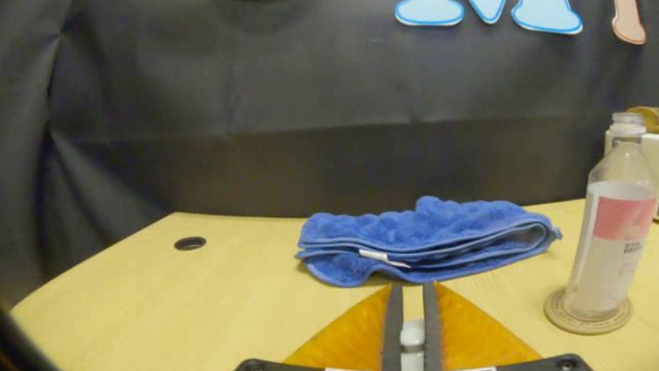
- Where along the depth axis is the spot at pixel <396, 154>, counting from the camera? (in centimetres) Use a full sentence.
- From the lens, the spot at pixel <396, 154> is about 53 cm away.
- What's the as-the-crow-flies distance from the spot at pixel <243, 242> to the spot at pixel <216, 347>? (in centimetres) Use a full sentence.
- The Euclidean distance from the spot at pixel <243, 242> to the spot at pixel <216, 347> measures 28 cm.
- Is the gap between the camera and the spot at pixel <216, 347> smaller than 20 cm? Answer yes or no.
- no
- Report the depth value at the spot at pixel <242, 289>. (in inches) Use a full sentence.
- The spot at pixel <242, 289> has a depth from the camera of 14 in.
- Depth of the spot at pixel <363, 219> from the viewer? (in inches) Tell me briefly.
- The depth of the spot at pixel <363, 219> is 18 in.
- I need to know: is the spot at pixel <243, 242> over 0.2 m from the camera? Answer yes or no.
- yes
